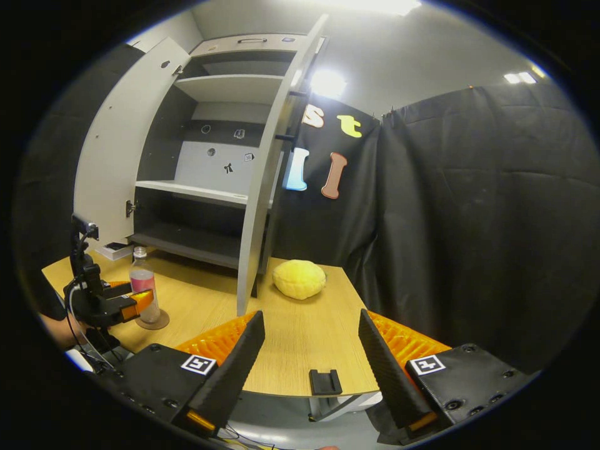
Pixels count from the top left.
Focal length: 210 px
Prompt: how much deeper in the frame is the point at (380, 105) than the point at (433, 195)
1) 0.5 m
2) 2.0 m
3) 0.8 m
4) 1.2 m
Response: 1

Prompt: Need depth of the point at (319, 191) from the camera.
1) 1.1 m
2) 2.0 m
Response: 1

Prompt: distance the point at (380, 105) and the point at (356, 122)
1) 0.5 m
2) 0.9 m
3) 0.6 m
Response: 1

Prompt: Compared with the point at (404, 202), is the point at (370, 139) farther from the camera?
1) No
2) Yes
Response: 2

Prompt: How far is the point at (374, 215) from me, looking through this camera?
1) 2.6 m
2) 1.2 m
Response: 2

Prompt: What's the range from the camera to the point at (356, 122)?
1) 2.2 m
2) 1.2 m
3) 7.0 m
4) 3.9 m
Response: 2

